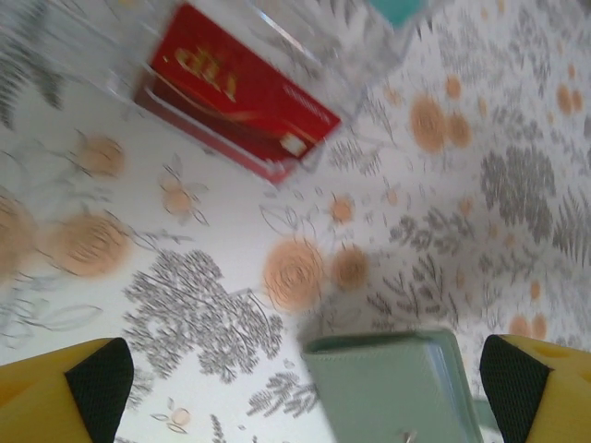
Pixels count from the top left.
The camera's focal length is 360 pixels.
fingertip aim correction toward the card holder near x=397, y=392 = right: 4.6 cm, down: 7.9 cm
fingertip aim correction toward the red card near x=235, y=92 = left: 3.1 cm, up: 5.4 cm
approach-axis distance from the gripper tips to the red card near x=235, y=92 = 10.3 cm
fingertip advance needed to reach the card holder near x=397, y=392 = 5.1 cm
